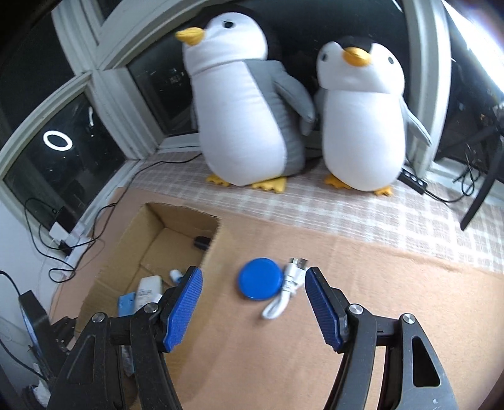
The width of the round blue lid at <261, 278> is 5.0 cm.
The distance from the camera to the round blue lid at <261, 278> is 20.9 cm.
